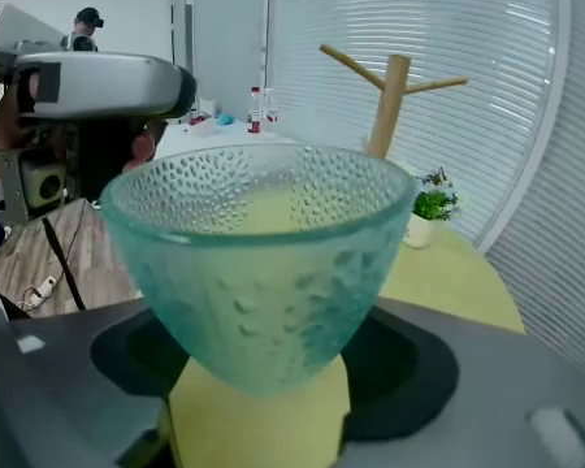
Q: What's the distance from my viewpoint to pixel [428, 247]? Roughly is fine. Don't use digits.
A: four hundred sixty millimetres
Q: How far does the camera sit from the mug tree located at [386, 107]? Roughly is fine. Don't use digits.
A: one hundred fifty millimetres
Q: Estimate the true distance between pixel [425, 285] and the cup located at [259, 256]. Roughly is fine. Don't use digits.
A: four hundred forty-three millimetres
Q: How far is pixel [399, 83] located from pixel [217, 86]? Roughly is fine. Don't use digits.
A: one thousand five hundred forty-one millimetres
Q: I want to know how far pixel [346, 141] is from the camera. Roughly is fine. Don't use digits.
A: seven hundred eleven millimetres
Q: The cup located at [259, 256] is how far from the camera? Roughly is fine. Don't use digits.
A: fifty-two millimetres
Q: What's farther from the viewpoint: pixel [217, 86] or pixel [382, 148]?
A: pixel [217, 86]
